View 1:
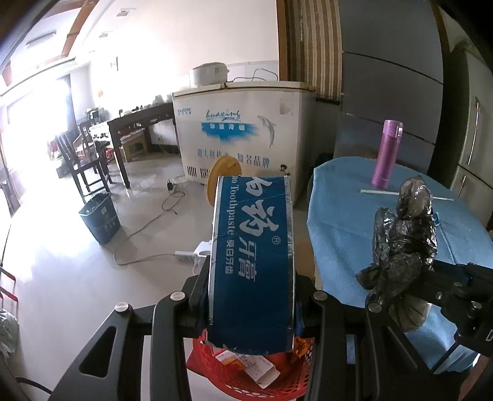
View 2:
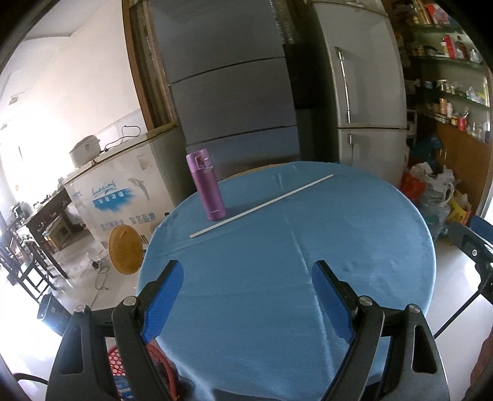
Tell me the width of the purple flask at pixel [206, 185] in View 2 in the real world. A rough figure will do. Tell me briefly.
0.06 m

